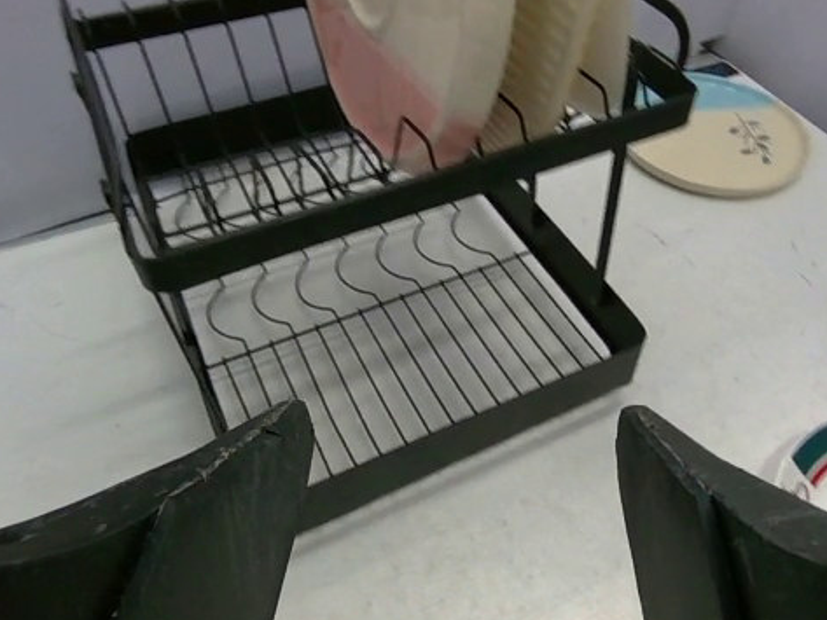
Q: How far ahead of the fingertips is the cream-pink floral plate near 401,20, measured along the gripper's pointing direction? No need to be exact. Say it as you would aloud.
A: twenty-one centimetres
